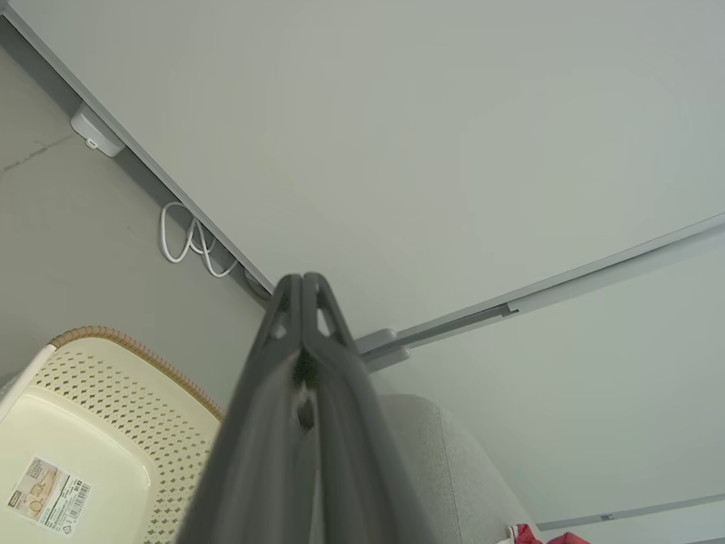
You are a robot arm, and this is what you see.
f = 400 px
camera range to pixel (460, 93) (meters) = 0.617
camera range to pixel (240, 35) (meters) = 0.551
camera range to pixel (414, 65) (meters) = 0.590
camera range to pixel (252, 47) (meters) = 0.563
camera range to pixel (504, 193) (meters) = 0.730
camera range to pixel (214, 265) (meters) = 0.831
